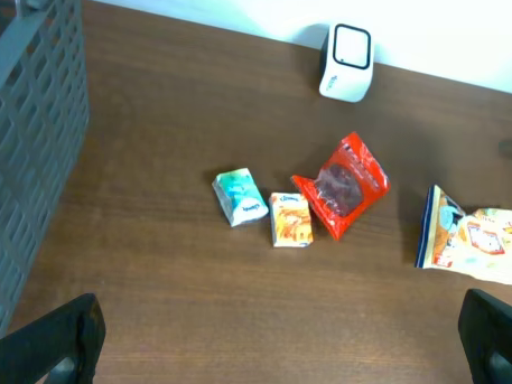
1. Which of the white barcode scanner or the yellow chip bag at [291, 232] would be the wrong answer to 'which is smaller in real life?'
The white barcode scanner
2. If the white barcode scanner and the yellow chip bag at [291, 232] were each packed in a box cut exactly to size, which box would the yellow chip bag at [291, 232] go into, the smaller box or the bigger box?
The smaller box
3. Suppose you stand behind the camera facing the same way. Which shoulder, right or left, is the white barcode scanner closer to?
Right
